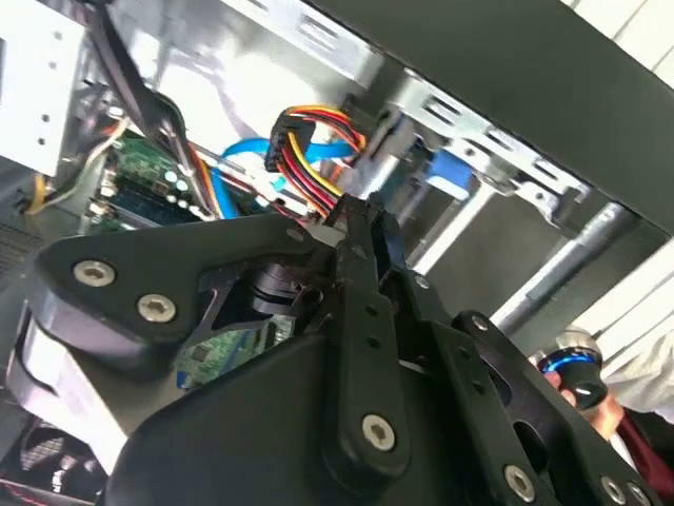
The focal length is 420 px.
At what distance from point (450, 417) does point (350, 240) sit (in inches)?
2.27

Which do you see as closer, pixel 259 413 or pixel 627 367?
pixel 259 413

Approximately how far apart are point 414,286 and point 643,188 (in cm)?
9.4

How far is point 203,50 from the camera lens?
0.932ft

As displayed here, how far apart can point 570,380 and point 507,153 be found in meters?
0.333

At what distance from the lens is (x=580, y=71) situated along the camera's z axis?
12.5cm

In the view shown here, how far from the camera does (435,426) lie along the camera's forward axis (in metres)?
0.079

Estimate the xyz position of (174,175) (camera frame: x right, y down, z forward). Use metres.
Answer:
(-0.120, -0.056, 0.311)

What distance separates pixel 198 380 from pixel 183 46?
1.063 feet

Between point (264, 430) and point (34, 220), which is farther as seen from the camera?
point (34, 220)

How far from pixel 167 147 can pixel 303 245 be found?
17.3 centimetres

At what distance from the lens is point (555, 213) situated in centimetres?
16.5

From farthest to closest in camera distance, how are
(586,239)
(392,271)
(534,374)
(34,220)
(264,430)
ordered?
(34,220) > (586,239) > (392,271) > (534,374) > (264,430)

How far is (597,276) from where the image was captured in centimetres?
16.7

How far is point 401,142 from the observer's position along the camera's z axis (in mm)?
174

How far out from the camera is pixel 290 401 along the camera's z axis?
0.069 m

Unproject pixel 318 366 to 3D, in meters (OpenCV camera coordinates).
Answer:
(-0.003, 0.022, 0.079)

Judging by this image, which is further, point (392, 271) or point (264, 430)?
point (392, 271)

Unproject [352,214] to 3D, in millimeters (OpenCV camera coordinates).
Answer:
(6, -12, 139)

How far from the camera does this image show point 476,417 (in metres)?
0.075

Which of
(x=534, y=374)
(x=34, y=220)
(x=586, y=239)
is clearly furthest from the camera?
(x=34, y=220)

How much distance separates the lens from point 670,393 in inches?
27.31

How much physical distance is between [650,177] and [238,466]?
6.29 inches
